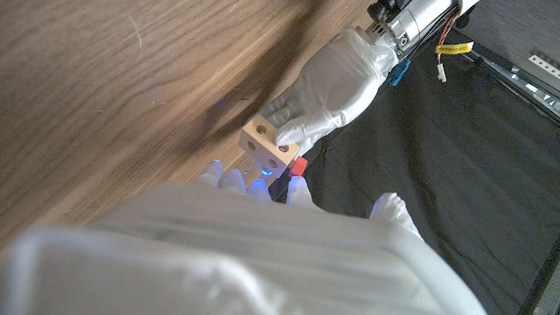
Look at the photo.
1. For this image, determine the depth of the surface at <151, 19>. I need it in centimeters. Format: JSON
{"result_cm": 14.0}
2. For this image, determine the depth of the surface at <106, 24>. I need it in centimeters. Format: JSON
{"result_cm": 12.4}
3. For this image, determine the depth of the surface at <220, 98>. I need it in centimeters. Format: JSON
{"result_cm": 24.0}
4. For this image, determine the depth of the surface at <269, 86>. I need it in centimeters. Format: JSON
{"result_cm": 30.2}
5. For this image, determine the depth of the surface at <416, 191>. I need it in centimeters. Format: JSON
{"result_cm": 70.4}
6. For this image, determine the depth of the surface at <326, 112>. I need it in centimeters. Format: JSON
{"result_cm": 22.1}
